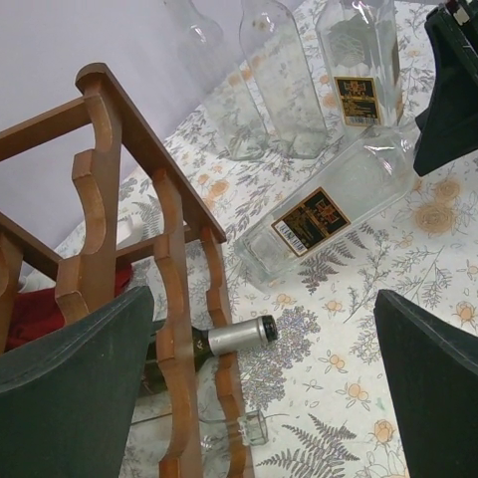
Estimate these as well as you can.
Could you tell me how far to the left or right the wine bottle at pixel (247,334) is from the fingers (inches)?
left by 0.9 inches
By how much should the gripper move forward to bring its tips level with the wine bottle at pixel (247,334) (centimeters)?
12.8 centimeters
